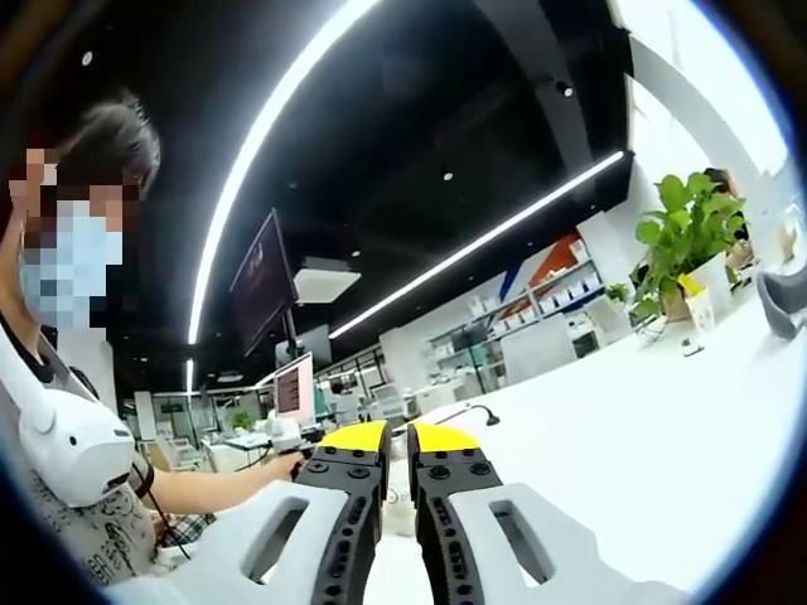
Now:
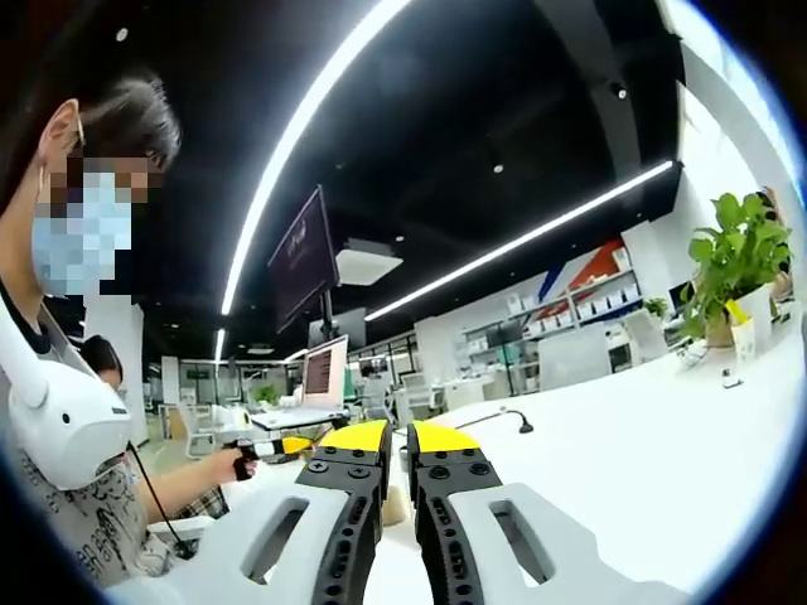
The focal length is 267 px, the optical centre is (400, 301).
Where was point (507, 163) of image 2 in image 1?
[457, 169]
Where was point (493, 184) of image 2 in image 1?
[445, 192]
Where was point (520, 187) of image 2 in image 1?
[472, 192]
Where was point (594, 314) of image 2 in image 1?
[557, 307]
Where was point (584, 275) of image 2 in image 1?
[543, 271]
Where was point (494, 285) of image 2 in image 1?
[454, 290]
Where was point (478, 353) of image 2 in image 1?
[446, 358]
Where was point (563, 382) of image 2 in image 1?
[531, 374]
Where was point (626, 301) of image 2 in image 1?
[587, 291]
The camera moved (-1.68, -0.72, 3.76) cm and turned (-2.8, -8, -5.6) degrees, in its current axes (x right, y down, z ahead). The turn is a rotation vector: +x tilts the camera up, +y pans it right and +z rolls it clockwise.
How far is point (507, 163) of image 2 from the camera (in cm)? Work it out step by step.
In image 1: (457, 169)
Lens distortion: too large to triangulate
Depth by eye ≈ 259.6 cm
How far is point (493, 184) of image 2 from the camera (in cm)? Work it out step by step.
In image 1: (445, 192)
Lens distortion: too large to triangulate
Depth by eye ≈ 294.6 cm
